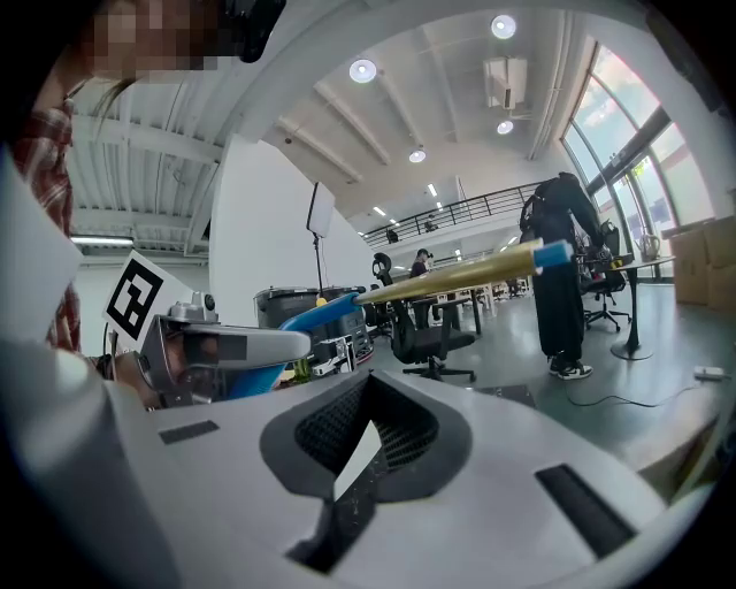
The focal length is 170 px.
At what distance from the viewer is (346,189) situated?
20.828 feet

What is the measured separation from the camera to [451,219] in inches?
226.06

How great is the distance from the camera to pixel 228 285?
945mm

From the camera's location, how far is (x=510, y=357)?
1455mm

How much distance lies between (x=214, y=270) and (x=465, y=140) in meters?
7.526

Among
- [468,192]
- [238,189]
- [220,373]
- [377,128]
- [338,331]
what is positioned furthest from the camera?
[468,192]

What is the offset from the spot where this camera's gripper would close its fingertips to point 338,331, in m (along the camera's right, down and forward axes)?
(-0.377, 0.453, 1.910)

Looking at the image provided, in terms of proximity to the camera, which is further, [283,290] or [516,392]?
[283,290]

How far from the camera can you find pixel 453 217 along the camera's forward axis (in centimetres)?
547.4

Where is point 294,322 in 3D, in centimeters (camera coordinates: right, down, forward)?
(-7.3, 3.2, 15.7)

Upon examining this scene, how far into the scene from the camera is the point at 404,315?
3.825 ft

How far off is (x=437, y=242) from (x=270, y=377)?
20.848ft

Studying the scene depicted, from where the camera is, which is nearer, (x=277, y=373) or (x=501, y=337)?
(x=277, y=373)

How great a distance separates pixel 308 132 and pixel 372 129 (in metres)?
2.121

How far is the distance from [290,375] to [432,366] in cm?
111.3

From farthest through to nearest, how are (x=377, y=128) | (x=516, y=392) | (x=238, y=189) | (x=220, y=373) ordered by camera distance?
(x=377, y=128)
(x=238, y=189)
(x=516, y=392)
(x=220, y=373)

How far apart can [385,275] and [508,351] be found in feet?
5.518

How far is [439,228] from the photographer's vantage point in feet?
18.261

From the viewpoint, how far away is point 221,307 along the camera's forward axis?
87.6cm

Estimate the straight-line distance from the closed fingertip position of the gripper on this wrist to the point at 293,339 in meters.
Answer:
0.064

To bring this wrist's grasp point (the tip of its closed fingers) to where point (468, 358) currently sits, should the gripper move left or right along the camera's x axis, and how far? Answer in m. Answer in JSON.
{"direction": "right", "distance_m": 1.089}

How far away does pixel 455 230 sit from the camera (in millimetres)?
5357

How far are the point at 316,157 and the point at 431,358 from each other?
7067 mm

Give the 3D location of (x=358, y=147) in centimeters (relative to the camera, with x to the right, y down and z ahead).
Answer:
(-45.4, -508.1, 520.3)

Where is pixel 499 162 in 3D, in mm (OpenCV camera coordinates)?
(4383, -4319, 4303)

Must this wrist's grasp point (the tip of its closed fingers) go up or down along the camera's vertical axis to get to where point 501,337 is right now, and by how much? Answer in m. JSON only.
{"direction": "down", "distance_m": 0.619}

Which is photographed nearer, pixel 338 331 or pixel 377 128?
pixel 338 331
